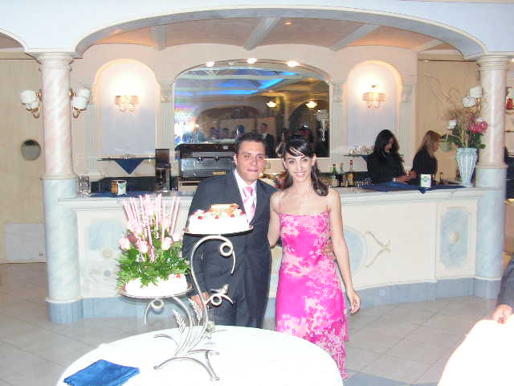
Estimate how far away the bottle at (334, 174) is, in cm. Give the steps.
Edge pixels: (334, 162), (334, 187)
Real size ~ 29.1 cm
Size in the image = 187 - 162 = 25 px
Focal length ~ 560 px
Depth = focal length * real size / size in the image = 560 * 29.1 / 25 = 651.8 cm
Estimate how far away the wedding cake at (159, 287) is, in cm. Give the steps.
Edge pixels: (122, 292), (188, 284)
Real size ~ 28.6 cm
Size in the image = sqrt((188 - 122)**2 + (292 - 284)**2) = 66 px
Depth = focal length * real size / size in the image = 560 * 28.6 / 66 = 242.7 cm
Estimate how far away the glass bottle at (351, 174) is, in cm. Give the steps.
Edge pixels: (350, 159), (351, 186)
Real size ~ 28.7 cm
Size in the image = sqrt((351 - 350)**2 + (186 - 159)**2) = 27 px
Depth = focal length * real size / size in the image = 560 * 28.7 / 27 = 595.3 cm
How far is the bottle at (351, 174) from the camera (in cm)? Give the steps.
Edge pixels: (350, 159), (351, 186)
Real size ~ 28.7 cm
Size in the image = sqrt((351 - 350)**2 + (186 - 159)**2) = 27 px
Depth = focal length * real size / size in the image = 560 * 28.7 / 27 = 595.3 cm
